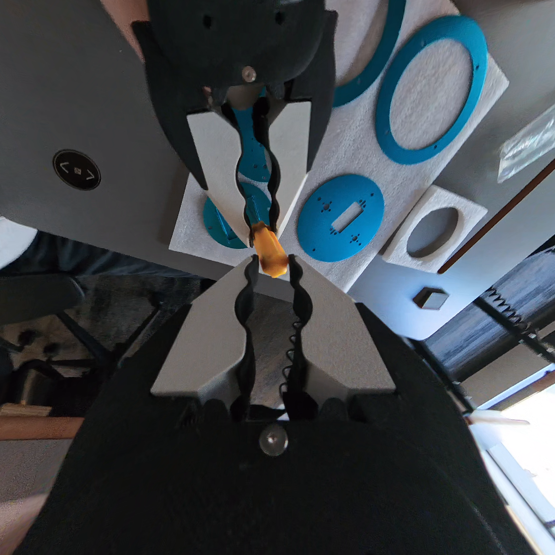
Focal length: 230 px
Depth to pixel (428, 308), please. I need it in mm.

About 465 mm.

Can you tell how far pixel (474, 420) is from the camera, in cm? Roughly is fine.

About 97 cm.

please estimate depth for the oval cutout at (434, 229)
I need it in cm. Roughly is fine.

About 36 cm.

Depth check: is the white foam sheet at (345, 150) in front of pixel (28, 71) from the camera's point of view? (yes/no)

No.

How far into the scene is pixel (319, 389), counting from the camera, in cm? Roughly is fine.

About 7 cm.

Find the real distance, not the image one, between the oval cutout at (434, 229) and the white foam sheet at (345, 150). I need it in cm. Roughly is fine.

About 21 cm.

